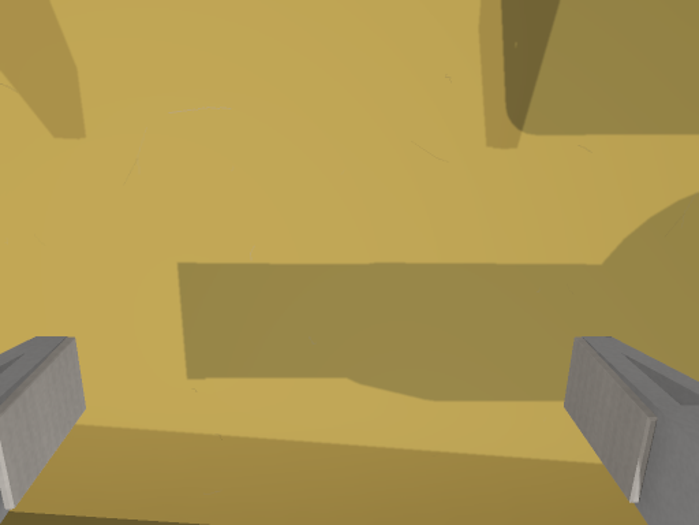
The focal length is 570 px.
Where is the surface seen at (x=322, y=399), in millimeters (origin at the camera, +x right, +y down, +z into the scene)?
(-7, 35, 146)

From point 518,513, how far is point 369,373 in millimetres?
61

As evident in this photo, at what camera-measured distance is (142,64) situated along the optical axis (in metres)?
0.119

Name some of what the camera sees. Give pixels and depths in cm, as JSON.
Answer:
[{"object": "tray", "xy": [343, 249], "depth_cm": 13.3}]

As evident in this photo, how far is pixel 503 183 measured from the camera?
0.423 feet

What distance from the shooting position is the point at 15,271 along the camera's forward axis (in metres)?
0.133

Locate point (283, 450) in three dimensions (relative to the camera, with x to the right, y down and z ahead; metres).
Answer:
(-0.018, 0.050, 0.151)

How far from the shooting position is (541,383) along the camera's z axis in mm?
146

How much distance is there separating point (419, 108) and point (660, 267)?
7.0cm

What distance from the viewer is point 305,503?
0.156 meters

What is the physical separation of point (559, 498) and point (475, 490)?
0.024 m

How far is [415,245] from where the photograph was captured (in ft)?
0.437

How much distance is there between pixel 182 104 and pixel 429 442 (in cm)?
10.4

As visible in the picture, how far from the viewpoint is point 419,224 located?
0.132 m

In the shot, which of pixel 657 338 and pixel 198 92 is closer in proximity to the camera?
pixel 198 92

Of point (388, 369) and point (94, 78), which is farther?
point (388, 369)

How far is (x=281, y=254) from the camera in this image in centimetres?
13.3
